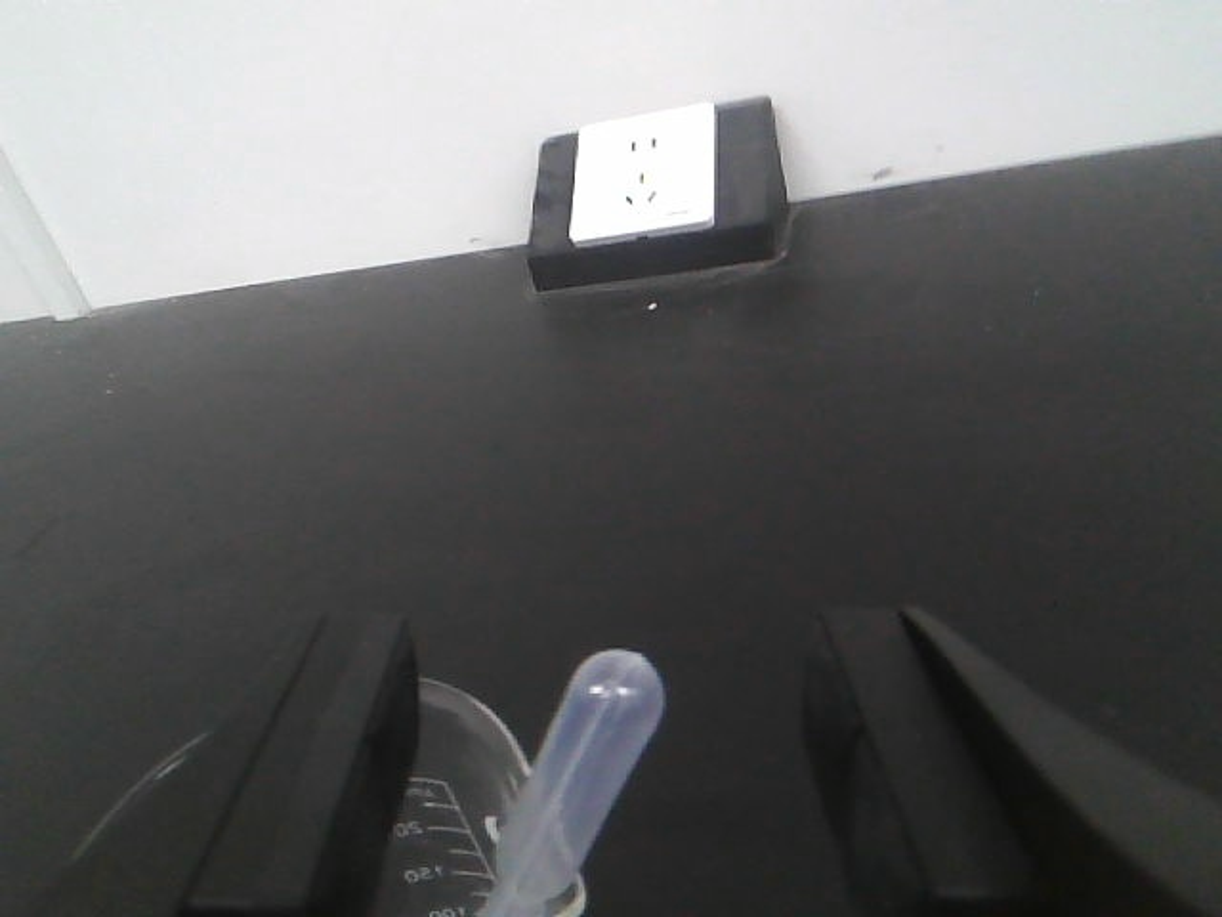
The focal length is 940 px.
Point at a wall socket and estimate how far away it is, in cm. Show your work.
Location: (646, 167)
Edge pixels: (573, 184), (715, 164)
Apparent size = √((715 − 573)² + (184 − 164)²) = 143 px
Actual size ≈ 8.8 cm
Distance from the camera = focal length × actual size ÷ apparent size = 940 × 8.8 ÷ 143 = 57.8 cm
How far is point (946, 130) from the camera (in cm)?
55.8
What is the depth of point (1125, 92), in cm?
52.5
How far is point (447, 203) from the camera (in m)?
0.66
